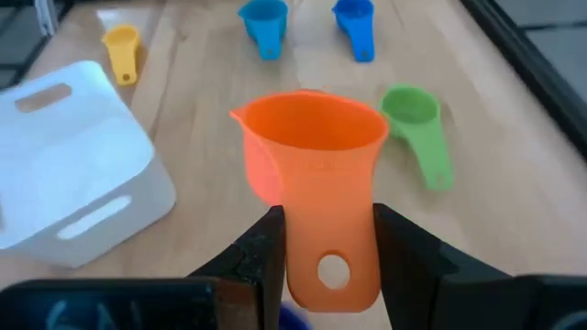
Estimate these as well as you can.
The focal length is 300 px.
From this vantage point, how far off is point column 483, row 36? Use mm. 455 mm
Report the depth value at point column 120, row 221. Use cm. 27.1 cm
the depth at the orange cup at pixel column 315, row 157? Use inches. 4.7 in
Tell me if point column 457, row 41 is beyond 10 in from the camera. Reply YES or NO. YES
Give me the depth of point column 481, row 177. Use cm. 31.6 cm
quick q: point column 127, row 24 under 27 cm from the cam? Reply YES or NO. NO
